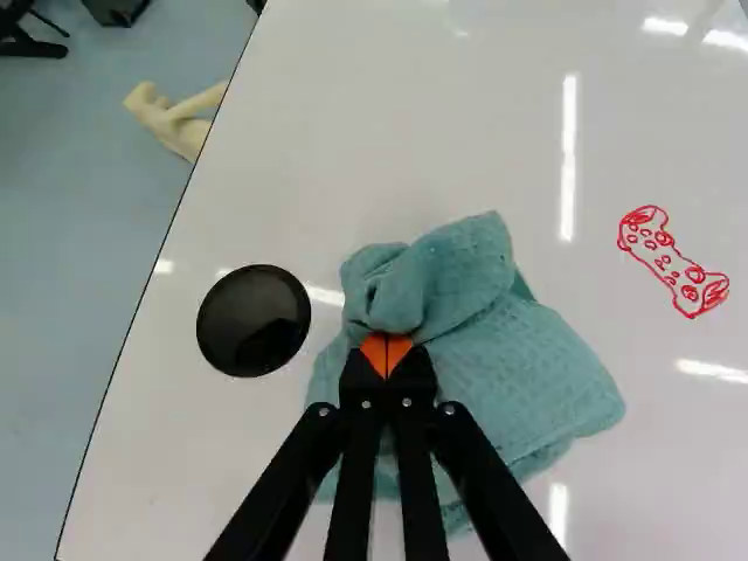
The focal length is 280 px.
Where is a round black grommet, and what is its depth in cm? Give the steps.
Pixel: (255, 321)
Edges: (196, 320), (310, 320)
Apparent size = 310 - 196 = 114 px
True size ≈ 9.0 cm
Depth = focal length · true size / apparent size = 280 · 9.0 / 114 = 22.1 cm
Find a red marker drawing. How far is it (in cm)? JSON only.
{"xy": [676, 261], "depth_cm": 22.6}
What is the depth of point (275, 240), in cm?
23.7
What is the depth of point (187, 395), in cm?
20.4
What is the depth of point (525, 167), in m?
0.252
